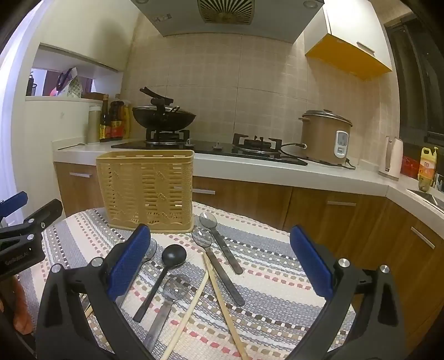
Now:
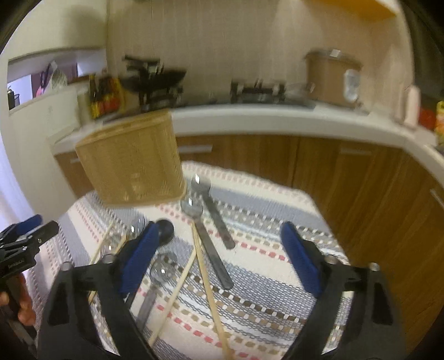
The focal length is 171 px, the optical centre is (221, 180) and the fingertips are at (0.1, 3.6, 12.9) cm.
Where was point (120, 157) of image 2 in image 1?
[142, 181]
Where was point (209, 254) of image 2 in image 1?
[221, 277]
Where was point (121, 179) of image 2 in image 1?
[135, 202]
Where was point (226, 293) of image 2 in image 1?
[238, 309]
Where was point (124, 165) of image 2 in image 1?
[143, 190]
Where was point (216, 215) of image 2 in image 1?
[224, 247]
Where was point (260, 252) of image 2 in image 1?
[265, 277]
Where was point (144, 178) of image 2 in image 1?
[159, 206]
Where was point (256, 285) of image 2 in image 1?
[265, 303]
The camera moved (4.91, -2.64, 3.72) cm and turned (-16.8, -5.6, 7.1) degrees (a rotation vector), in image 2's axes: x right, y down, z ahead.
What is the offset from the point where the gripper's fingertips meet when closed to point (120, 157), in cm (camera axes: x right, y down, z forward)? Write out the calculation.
Same point in image 1: (142, 181)
Lens distortion: too large to triangulate
Depth by eye: about 23.6 cm
Right of the camera: about -16.1 cm
Down from the camera: about -3.6 cm
Offset = (right, down, depth) - fingertips = (-16.1, -3.6, 23.6) - (0.1, 3.6, 12.9) = (-16.2, -7.2, 10.7) cm
Between the fingers? no
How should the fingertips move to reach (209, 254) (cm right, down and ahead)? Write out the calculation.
Same point in image 1: (221, 277)
Lens distortion: too large to triangulate
Depth by eye: about 20.1 cm
Right of the camera: about -1.4 cm
Down from the camera: about 9.4 cm
Offset = (right, down, depth) - fingertips = (-1.4, 9.4, 20.1) - (0.1, 3.6, 12.9) = (-1.5, 5.8, 7.2) cm
Between the fingers? no
